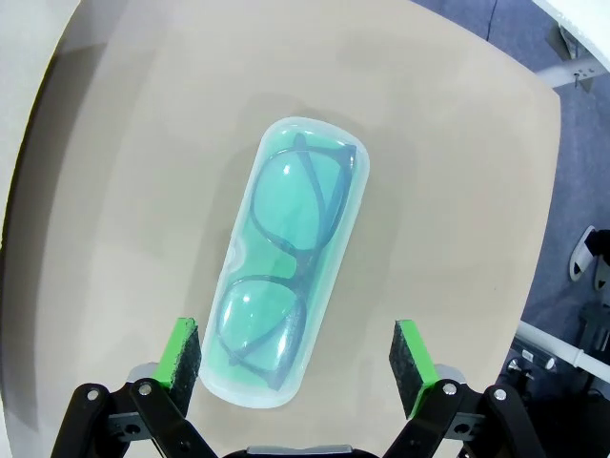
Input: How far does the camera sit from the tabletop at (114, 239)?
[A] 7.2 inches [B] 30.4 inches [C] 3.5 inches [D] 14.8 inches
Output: A
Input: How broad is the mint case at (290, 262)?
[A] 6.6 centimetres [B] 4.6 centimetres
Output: A
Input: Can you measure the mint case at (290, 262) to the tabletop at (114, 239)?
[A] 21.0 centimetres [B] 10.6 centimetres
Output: B
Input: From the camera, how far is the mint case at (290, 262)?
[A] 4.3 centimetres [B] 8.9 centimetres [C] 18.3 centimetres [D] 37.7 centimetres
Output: C
